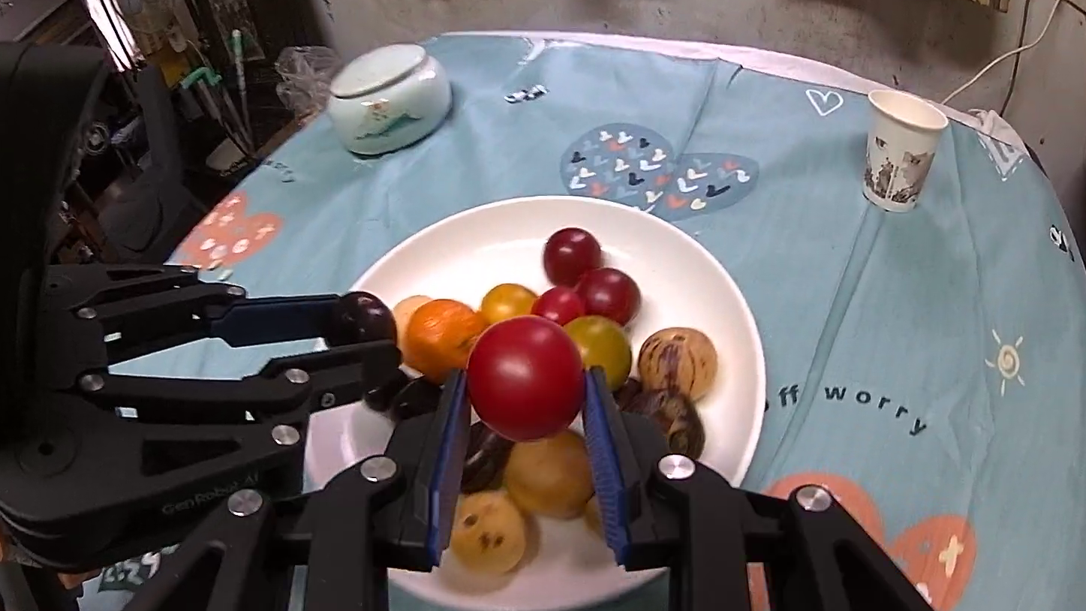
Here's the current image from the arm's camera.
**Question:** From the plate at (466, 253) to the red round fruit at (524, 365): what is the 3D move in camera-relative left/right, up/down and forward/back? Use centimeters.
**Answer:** Right by 4.2 cm; down by 3.2 cm; back by 20.4 cm

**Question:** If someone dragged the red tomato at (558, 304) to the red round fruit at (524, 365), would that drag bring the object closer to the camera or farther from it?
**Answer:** Closer

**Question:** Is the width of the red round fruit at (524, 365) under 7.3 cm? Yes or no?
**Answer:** Yes

